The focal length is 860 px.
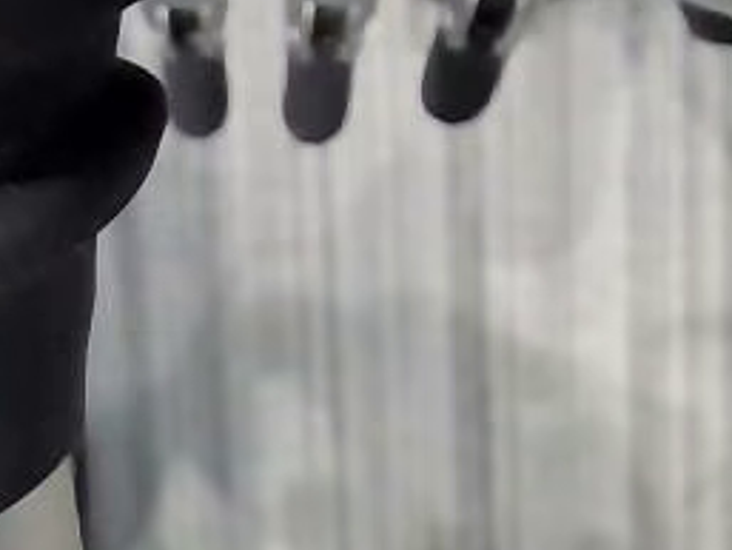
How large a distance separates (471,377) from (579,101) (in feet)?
0.694

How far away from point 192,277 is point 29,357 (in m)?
0.606

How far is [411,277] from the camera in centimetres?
63.6

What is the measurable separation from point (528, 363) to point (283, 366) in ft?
0.595

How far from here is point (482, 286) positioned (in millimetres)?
631

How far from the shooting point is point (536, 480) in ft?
2.130

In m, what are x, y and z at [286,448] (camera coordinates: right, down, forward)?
(-0.063, 0.134, 0.669)

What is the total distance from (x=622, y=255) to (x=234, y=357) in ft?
0.966

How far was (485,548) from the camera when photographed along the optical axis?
66.2 centimetres

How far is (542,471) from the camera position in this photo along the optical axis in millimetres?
648

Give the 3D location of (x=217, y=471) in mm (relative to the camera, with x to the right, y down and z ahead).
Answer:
(-118, 155, 682)

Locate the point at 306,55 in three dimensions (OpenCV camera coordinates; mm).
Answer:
(-12, -43, 167)

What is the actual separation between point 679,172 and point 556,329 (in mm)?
136

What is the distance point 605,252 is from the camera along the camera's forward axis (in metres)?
0.617

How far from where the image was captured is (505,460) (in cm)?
64.9

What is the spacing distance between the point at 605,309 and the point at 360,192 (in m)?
0.192

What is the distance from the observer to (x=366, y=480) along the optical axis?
26.15 inches

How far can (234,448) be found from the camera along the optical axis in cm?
67.6
